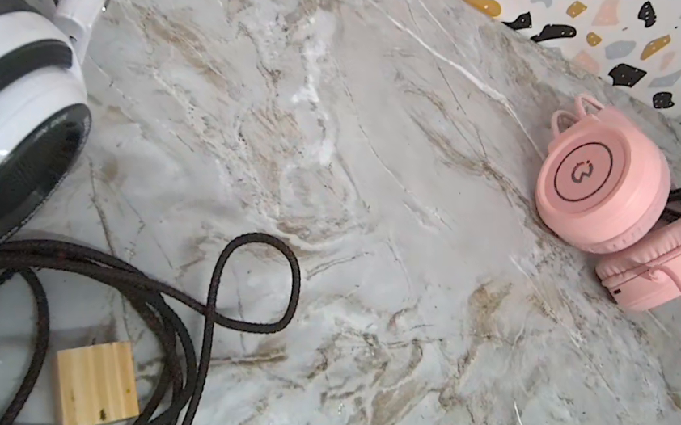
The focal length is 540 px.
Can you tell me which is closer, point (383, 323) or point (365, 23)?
point (383, 323)

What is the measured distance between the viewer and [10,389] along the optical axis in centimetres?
21.5

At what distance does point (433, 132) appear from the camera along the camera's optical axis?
17.85 inches

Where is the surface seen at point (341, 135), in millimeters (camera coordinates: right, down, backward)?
(0, -51, -389)

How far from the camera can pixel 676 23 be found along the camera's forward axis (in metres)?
0.69

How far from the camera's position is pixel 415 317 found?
35.7 centimetres

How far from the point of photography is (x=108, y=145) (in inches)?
11.14

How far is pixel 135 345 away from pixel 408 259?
0.19 m

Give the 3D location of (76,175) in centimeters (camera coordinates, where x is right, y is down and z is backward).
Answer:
(-13.3, -1.7, -26.7)

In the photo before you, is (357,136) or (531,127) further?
(531,127)

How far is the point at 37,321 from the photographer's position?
228 millimetres

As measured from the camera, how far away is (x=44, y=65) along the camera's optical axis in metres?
0.19

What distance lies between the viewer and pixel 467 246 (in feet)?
1.37

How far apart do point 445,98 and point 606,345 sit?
238 millimetres

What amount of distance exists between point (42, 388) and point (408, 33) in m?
0.40

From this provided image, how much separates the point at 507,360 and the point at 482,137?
7.45 inches

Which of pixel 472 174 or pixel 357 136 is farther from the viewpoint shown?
pixel 472 174

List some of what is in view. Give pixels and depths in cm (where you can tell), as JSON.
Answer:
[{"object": "counter", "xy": [392, 365], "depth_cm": 33.2}, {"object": "black cable", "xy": [264, 241]}, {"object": "small wooden block", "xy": [95, 389], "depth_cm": 22.1}]
